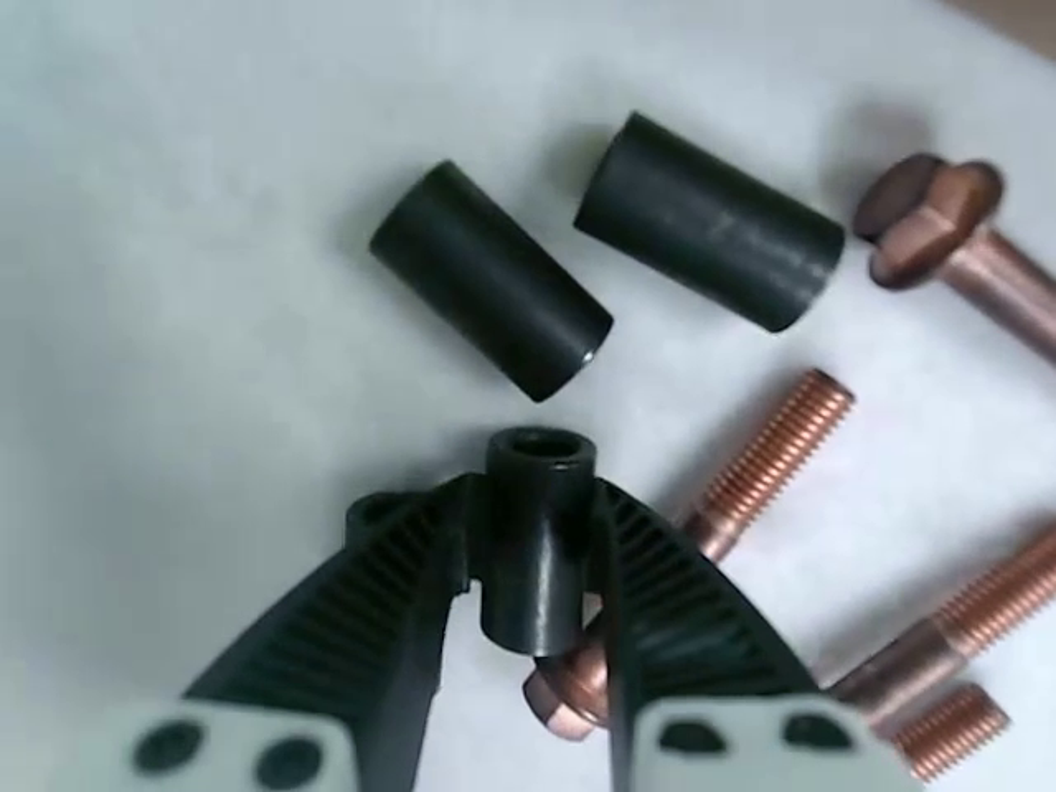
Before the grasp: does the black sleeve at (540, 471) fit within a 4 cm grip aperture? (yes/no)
Yes
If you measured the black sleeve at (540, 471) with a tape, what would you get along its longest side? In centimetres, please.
3.5
